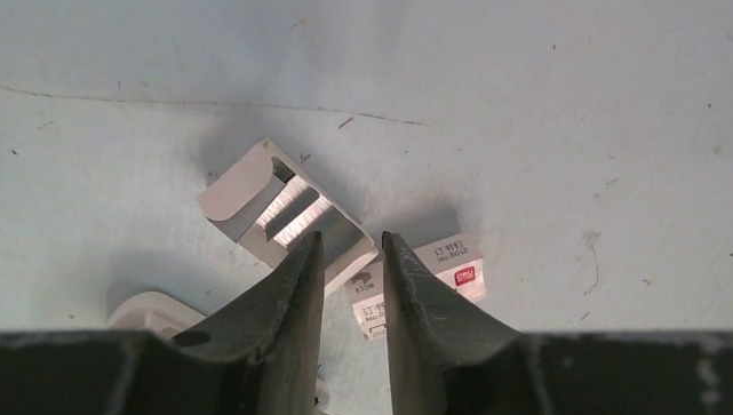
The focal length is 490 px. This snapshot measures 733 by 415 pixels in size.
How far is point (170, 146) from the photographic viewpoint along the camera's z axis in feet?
0.526

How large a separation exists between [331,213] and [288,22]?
6.5 cm

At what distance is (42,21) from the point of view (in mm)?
133

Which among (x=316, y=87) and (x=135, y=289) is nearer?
(x=316, y=87)

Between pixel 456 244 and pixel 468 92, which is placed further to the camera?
pixel 456 244

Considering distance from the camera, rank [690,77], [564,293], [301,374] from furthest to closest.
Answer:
[564,293]
[690,77]
[301,374]

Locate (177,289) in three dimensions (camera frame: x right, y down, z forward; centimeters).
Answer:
(-7.3, 3.2, 18.9)

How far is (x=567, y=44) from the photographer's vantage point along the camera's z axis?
7.08 inches

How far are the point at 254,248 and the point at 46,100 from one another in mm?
79

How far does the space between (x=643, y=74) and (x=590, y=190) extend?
53mm

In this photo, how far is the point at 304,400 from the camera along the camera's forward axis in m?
0.098

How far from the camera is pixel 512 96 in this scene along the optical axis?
0.185 metres

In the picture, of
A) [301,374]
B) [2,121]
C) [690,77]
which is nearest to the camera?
[301,374]

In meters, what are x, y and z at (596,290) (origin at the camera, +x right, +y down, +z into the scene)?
(0.118, 0.043, 0.256)

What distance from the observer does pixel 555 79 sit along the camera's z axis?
0.186m

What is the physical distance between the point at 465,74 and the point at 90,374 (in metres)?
0.164

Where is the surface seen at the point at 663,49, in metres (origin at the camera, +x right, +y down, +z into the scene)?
(0.118, -0.063, 0.193)

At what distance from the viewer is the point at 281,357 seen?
0.071 meters

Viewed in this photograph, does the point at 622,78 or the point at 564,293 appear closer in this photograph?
the point at 622,78

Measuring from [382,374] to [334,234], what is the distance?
9.8 centimetres

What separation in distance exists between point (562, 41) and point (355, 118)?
0.082 m

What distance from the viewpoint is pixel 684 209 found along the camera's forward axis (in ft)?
0.799

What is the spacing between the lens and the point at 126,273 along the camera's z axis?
0.589 ft
